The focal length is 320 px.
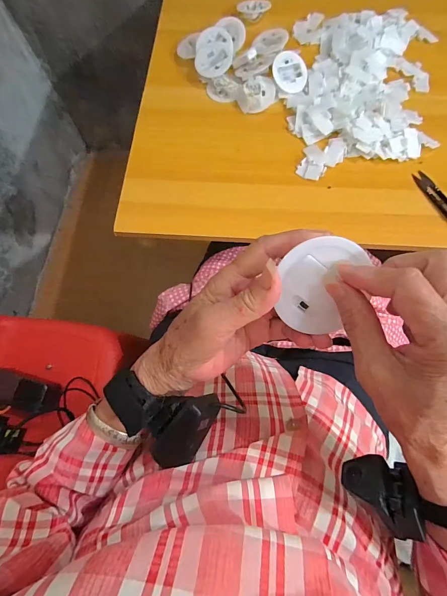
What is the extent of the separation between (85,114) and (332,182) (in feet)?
3.133

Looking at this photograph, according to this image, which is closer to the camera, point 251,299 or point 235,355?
point 251,299

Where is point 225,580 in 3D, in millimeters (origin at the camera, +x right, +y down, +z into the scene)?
(1, 137, 154)

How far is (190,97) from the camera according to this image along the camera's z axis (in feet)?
1.908

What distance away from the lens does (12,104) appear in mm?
837

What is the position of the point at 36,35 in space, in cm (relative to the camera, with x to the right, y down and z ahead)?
(-49.0, -68.8, 83.5)

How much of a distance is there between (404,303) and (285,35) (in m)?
0.643

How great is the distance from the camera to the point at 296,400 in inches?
12.57

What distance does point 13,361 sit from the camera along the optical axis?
63.1 cm

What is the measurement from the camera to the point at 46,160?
0.985 m

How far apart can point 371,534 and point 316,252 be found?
0.748 ft

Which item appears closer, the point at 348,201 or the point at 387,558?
the point at 387,558

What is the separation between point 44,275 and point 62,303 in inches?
4.30

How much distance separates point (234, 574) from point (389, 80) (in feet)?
2.383

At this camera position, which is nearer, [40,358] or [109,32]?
[40,358]

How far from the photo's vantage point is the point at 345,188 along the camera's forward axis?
508 millimetres

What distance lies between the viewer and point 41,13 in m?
0.781

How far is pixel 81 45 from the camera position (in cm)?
84.2

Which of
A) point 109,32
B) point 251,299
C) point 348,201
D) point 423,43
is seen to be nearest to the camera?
point 251,299

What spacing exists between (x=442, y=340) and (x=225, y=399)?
20.9 centimetres

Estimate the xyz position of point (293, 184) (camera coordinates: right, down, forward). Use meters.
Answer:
(0.114, -0.185, 0.519)

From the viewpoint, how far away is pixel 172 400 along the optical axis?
0.263 metres

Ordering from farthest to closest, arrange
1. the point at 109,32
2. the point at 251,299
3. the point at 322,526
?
the point at 109,32 → the point at 322,526 → the point at 251,299
